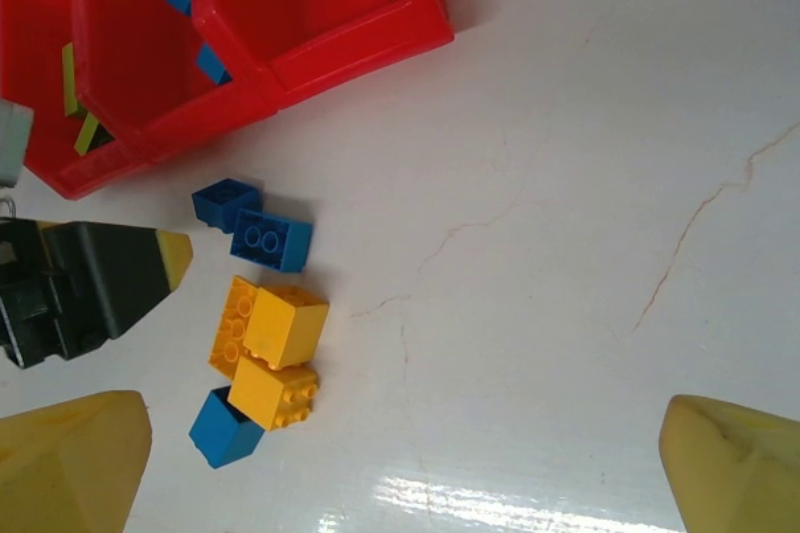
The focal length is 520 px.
> Ranked by vertical place in the image, with rank 1 nearest the top edge, which of the blue lego at (222, 434) or the blue brick at (217, 203) has the higher-numbered rank?
[a] the blue lego [b] the blue brick
[a]
> Suppose a fan blew on the blue lego at (222, 434) from the side that faces the centre of the picture. Which way would it get pushed, left or right?
[a] left [b] right
[a]
> Should a rope on the blue lego at (222, 434) be pulled leftwards to centre it in the frame?
[a] no [b] yes
[a]
